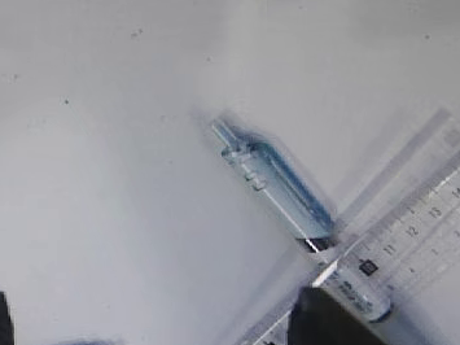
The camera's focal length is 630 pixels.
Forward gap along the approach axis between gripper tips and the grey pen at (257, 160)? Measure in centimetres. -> Around 11.2cm forward.
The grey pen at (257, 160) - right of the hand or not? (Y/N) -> Y
